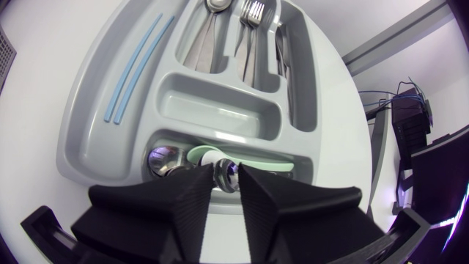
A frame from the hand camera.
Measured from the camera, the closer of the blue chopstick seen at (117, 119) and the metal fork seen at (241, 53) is the blue chopstick.
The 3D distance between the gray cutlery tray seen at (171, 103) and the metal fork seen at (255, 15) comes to 0.226m.
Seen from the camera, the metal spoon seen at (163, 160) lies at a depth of 0.137m.
